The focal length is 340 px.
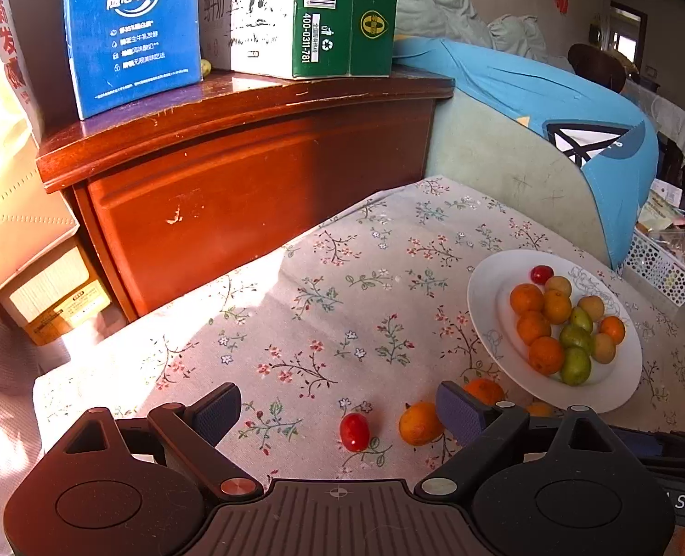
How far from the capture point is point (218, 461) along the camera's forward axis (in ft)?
0.21

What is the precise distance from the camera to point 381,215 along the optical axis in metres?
0.41

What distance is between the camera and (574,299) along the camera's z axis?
1.020 ft

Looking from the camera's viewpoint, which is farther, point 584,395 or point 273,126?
point 273,126

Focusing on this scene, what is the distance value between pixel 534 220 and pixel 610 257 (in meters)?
0.12

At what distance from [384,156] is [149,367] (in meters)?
0.36

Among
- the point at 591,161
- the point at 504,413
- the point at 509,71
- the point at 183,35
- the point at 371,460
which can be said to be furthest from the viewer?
the point at 509,71

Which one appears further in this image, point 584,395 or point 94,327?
point 94,327

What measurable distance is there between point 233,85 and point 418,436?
1.033 feet

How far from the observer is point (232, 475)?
0.06 m

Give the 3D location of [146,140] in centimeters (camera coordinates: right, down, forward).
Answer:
(-13.8, -10.1, 20.2)

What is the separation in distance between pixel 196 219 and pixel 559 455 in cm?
30.2

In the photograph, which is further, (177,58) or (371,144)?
(371,144)

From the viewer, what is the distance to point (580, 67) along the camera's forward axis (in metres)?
1.31

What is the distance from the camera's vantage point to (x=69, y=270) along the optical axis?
30.3cm

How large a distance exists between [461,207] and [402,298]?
0.650ft

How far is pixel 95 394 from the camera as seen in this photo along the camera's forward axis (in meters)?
0.21

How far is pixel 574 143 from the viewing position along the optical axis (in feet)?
1.08

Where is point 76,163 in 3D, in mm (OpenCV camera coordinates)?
(-179, -83, 172)

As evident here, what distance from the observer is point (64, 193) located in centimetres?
22.9

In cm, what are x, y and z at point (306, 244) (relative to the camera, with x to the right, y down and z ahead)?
(-3.8, -3.6, 35.9)

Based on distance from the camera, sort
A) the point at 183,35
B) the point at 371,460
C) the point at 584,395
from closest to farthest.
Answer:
the point at 371,460, the point at 584,395, the point at 183,35

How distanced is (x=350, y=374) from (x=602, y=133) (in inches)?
15.63
